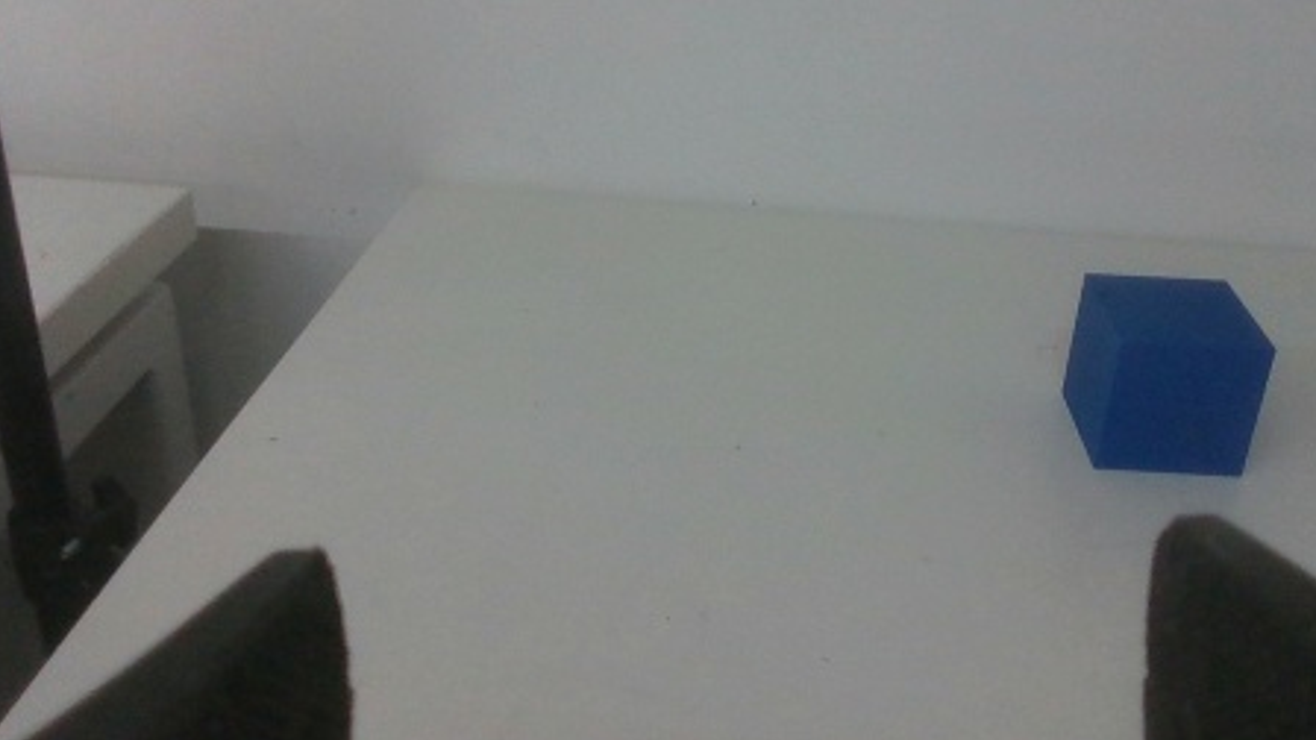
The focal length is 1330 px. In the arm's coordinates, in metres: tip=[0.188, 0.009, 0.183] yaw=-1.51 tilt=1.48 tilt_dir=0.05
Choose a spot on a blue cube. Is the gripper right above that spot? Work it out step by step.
Blue cube: pixel (1170, 347)
Going straight down, the gripper lands: below the picture
Offset right in the picture: about 0.154 m
Offset up in the picture: about 0.291 m
Picture right, in the arm's axes = (cos(yaw), sin(yaw)) = (cos(-1.51), sin(-1.51)) = (0.061, -0.998)
Picture up, in the arm's axes = (-sin(yaw), cos(yaw)) = (0.998, 0.061)
Move = offset right * picture right + offset up * picture up = 0.154 * (0.061, -0.998) + 0.291 * (0.998, 0.061) = (0.300, -0.136) m
Target = tip + move = (0.188, 0.009) + (0.300, -0.136) = (0.488, -0.127) m
Length of the move = sqrt(0.300^2 + (-0.136)^2) = 0.329 m
Lined up (within 0.02 m)? 0.329 >= 0.02, so no
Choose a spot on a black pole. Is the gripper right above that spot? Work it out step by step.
Black pole: pixel (60, 565)
Going straight down, the gripper lands: below the picture
Offset right in the picture: about -0.226 m
Offset up in the picture: about 0.299 m
Picture right, in the arm's axes = (cos(yaw), sin(yaw)) = (cos(-1.51), sin(-1.51)) = (0.061, -0.998)
Picture up, in the arm's axes = (-sin(yaw), cos(yaw)) = (0.998, 0.061)
Move = offset right * picture right + offset up * picture up = -0.226 * (0.061, -0.998) + 0.299 * (0.998, 0.061) = (0.285, 0.244) m
Target = tip + move = (0.188, 0.009) + (0.285, 0.244) = (0.473, 0.253) m
Length of the move = sqrt(0.285^2 + 0.244^2) = 0.375 m
Lined up (within 0.02 m)? 0.375 >= 0.02, so no
